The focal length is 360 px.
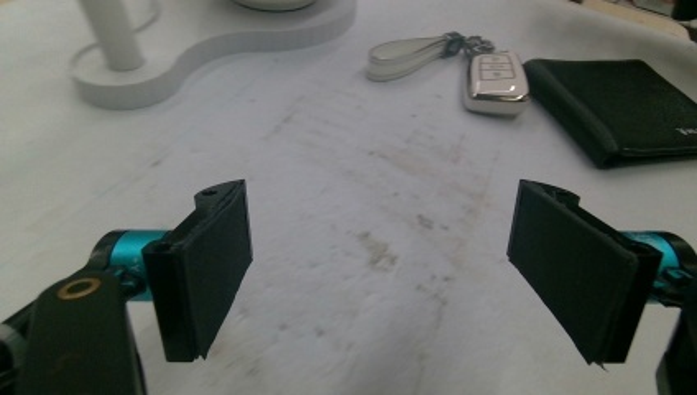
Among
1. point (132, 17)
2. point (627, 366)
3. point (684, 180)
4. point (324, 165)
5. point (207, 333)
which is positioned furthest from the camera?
point (132, 17)

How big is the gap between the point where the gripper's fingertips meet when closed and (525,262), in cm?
4.3

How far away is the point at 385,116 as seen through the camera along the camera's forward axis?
0.229 m

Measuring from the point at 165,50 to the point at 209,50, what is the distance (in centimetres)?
2.9

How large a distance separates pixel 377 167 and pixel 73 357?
16.4cm

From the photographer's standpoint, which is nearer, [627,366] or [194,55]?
[627,366]

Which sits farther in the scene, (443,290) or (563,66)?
(563,66)

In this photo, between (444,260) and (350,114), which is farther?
(350,114)

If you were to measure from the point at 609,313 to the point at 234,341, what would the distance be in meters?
0.116

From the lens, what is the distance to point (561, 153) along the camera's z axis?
0.225 meters

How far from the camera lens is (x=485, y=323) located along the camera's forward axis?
0.147 m

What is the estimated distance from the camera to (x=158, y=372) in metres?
0.122

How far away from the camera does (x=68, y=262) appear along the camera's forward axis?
14.4cm

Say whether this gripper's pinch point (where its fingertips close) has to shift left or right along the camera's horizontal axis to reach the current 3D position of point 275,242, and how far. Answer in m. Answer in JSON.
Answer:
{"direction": "left", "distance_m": 0.043}

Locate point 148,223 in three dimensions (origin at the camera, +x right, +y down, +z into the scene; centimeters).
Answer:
(-9.0, 1.1, 15.9)

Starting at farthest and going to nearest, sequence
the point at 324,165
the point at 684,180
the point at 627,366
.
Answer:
1. the point at 684,180
2. the point at 324,165
3. the point at 627,366

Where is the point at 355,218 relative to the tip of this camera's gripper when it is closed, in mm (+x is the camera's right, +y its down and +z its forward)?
(-6, 2, 60)

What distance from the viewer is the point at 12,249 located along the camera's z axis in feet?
0.475

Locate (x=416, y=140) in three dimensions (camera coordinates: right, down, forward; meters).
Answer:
(0.041, -0.035, 0.217)

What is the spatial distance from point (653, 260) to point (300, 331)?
111 mm

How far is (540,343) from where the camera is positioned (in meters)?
0.143

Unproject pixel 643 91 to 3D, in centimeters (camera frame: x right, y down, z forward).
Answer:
(20.7, -7.5, 24.8)

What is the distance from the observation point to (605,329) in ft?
0.232

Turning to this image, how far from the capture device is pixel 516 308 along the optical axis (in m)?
0.152

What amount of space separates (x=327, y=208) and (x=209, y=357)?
0.082 m

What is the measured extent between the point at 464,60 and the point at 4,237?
12.04 inches

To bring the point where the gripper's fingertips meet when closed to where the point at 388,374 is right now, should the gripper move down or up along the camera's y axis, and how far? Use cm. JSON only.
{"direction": "down", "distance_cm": 5.7}
